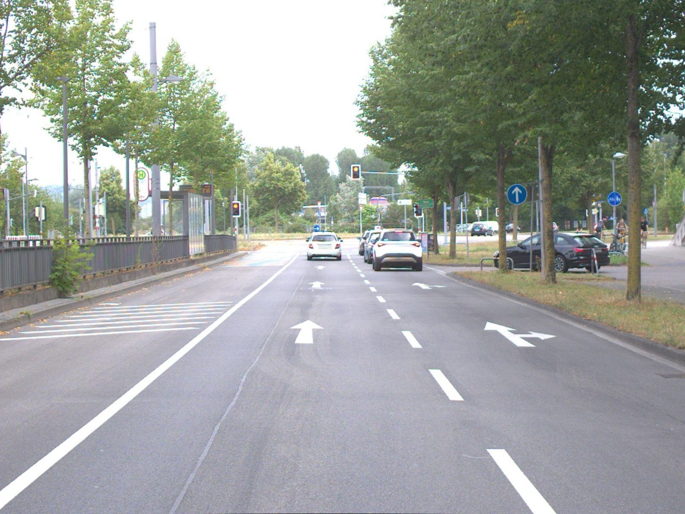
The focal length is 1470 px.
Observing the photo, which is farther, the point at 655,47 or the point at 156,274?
the point at 156,274

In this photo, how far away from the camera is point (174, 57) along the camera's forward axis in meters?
57.4

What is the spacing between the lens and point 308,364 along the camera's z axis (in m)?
16.7

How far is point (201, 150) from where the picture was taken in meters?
56.5

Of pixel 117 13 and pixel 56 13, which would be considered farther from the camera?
pixel 117 13

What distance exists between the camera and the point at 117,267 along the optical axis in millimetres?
36417

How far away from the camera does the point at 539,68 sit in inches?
1099

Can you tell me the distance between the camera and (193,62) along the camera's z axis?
5764 centimetres

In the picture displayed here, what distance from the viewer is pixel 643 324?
71.7 feet

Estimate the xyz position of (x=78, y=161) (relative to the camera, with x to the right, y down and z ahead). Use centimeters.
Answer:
(-582, -208, 3227)

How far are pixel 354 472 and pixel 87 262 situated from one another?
21396 mm

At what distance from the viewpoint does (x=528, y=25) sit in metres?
28.5

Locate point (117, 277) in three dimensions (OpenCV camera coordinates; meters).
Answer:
(-5.45, 0.50, 35.54)

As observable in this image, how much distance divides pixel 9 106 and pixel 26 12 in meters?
1.93

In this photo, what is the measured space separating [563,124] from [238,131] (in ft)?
111

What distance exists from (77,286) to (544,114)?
12.2 m

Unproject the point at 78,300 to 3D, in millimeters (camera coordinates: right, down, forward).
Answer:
(-5171, 843, 28636)

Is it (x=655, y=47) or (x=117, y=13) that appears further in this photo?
(x=117, y=13)

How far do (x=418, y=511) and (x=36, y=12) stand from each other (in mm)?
20679

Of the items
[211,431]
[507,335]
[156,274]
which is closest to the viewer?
[211,431]

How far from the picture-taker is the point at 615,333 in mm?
22292

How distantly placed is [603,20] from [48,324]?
1033cm

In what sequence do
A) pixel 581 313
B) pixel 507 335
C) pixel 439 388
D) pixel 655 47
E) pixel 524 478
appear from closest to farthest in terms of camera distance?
pixel 524 478, pixel 439 388, pixel 507 335, pixel 581 313, pixel 655 47
